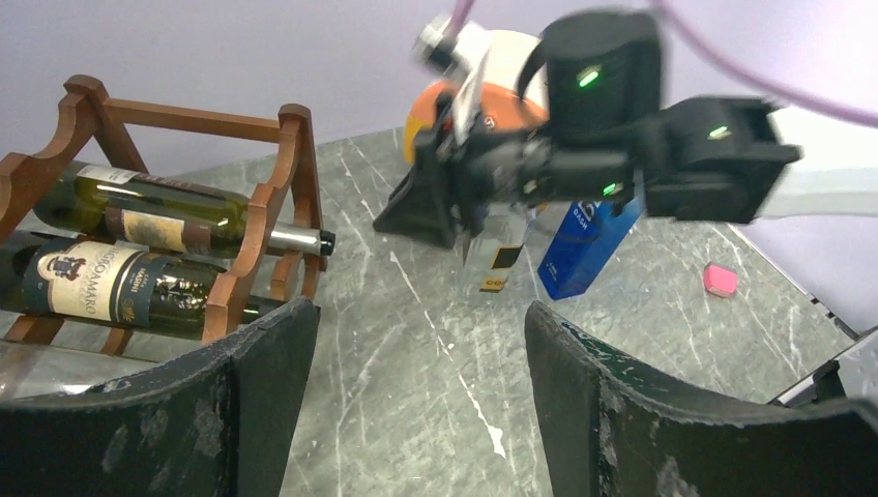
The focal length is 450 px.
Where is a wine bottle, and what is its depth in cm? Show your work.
Pixel: (89, 282)
Opposite edges: (101, 324), (113, 245)
Apparent size = √((113 − 101)² + (324 − 245)²) = 80 px
Actual size ≈ 7.1 cm
Depth = focal length × actual size ÷ apparent size = 450 × 7.1 ÷ 80 = 39.9 cm
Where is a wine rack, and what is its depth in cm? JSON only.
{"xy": [95, 114], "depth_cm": 44.2}
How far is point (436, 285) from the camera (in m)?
0.658
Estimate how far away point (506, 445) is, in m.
0.532
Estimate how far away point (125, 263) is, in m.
0.396
